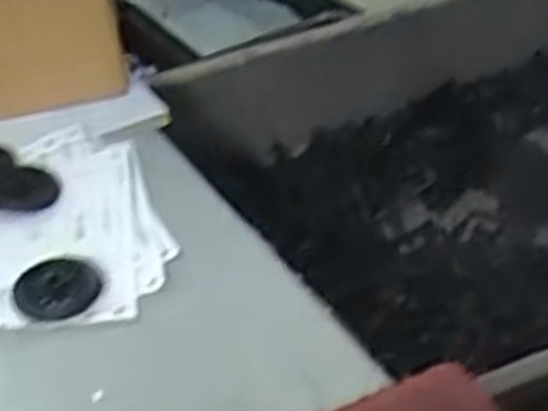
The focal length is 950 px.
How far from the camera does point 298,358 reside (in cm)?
37.2

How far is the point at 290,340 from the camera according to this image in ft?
1.24

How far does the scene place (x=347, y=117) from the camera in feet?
2.50

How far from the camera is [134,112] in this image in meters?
0.53

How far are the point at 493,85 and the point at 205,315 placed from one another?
47.0 centimetres

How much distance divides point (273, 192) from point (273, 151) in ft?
0.21

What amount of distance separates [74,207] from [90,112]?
3.55 inches

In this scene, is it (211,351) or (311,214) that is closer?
(211,351)

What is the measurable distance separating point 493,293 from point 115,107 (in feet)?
0.87

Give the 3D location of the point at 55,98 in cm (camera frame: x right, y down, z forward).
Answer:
(-13.9, -6.9, 59.9)

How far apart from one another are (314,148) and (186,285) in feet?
1.17

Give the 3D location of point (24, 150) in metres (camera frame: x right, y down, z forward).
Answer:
(-0.136, -0.030, 0.509)

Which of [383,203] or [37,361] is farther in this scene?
[383,203]

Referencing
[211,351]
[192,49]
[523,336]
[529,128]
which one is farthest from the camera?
[192,49]

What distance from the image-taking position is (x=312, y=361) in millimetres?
369

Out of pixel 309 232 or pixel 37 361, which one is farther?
pixel 309 232

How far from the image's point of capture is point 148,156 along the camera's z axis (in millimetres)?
491

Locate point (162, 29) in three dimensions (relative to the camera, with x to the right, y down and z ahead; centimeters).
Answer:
(-30.3, -48.0, 257.2)

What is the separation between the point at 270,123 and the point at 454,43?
0.17 m

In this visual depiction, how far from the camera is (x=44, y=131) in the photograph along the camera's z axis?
20.49 inches

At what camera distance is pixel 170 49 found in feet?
8.48

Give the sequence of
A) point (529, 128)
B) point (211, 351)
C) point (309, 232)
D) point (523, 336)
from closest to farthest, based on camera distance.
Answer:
point (211, 351)
point (523, 336)
point (309, 232)
point (529, 128)

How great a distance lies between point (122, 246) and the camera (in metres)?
0.43
